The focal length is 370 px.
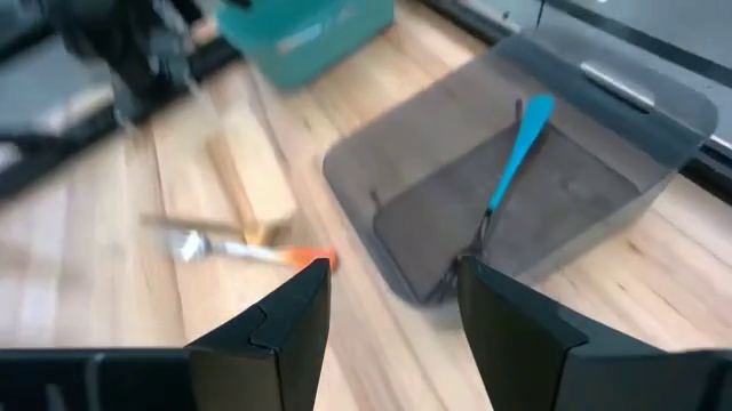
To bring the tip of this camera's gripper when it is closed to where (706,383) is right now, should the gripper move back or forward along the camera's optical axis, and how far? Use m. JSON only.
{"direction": "back", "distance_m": 0.071}

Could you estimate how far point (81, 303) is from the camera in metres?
0.374

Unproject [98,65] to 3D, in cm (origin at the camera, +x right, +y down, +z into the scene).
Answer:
(-33.7, -18.1, 46.7)

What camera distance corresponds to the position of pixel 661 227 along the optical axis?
242 mm

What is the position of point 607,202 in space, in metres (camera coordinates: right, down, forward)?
(0.172, -0.004, 0.260)

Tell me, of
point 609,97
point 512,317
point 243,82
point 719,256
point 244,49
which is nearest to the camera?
point 512,317

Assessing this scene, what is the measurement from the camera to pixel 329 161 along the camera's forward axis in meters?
0.370

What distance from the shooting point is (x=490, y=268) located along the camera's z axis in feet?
0.319

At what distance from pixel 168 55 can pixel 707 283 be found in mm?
627

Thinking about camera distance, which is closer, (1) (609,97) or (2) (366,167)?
(1) (609,97)

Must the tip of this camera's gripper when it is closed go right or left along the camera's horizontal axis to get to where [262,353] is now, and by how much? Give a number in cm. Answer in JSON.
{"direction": "left", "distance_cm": 2.6}

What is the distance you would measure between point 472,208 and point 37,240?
518mm

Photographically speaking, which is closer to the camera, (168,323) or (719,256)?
(719,256)

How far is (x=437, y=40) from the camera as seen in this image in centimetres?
41.6

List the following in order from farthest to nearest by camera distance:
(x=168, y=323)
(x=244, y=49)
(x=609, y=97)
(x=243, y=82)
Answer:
1. (x=243, y=82)
2. (x=244, y=49)
3. (x=168, y=323)
4. (x=609, y=97)

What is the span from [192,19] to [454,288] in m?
0.644

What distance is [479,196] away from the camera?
11.66 inches

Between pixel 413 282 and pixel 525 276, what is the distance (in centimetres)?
7.7

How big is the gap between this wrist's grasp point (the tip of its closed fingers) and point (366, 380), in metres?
0.172

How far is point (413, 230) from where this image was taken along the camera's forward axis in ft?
0.982

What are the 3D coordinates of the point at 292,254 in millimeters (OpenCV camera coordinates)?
(-62, 40, 322)

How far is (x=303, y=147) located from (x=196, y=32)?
1.251 feet

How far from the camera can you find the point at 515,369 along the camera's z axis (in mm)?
75

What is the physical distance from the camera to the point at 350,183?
0.346 meters

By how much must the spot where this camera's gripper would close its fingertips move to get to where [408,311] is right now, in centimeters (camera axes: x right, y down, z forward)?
(2.2, 5.5, 15.7)

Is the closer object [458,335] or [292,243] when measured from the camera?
[458,335]

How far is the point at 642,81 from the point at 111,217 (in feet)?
1.705
